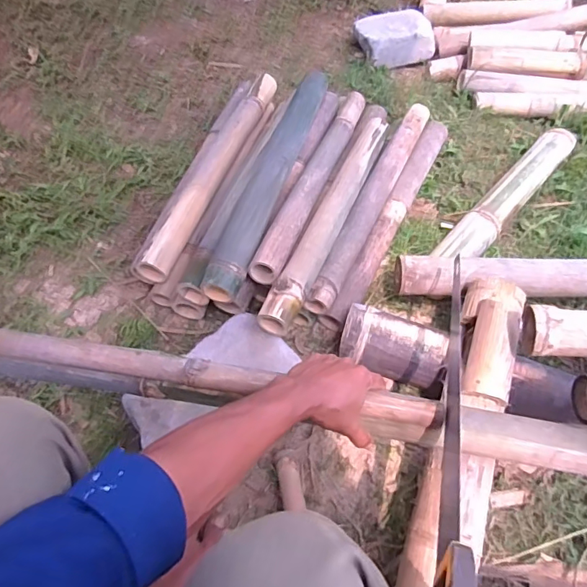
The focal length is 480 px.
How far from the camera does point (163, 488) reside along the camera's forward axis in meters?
0.363

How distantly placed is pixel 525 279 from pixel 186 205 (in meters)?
0.641

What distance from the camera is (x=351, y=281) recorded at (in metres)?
0.880

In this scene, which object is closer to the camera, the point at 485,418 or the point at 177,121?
the point at 485,418

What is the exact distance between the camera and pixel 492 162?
1.154 metres

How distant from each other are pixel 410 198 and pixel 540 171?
0.332m

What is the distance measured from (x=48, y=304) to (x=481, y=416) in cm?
78.5

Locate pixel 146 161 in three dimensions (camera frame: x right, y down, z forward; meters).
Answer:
(-0.340, -0.309, 1.118)

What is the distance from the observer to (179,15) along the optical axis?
1538mm

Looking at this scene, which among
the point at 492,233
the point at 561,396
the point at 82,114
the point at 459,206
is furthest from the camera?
the point at 82,114

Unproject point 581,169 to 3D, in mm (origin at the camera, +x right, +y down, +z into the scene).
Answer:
(708, -304, 1108)

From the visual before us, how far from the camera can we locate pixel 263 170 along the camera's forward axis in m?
0.896

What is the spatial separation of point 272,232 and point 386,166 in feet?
1.084

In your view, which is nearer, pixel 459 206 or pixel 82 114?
pixel 459 206

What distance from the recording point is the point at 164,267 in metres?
0.865

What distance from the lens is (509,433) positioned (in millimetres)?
580

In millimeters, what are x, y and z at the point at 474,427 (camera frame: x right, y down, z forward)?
(224, 163, 585)

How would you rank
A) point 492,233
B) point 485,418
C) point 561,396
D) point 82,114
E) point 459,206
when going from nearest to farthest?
point 485,418, point 561,396, point 492,233, point 459,206, point 82,114

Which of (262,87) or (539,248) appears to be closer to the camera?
(539,248)

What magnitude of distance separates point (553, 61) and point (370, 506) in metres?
1.249

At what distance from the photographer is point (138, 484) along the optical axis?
35.4 centimetres

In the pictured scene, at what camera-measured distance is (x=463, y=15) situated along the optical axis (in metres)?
1.403

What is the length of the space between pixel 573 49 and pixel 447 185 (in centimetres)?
65.8
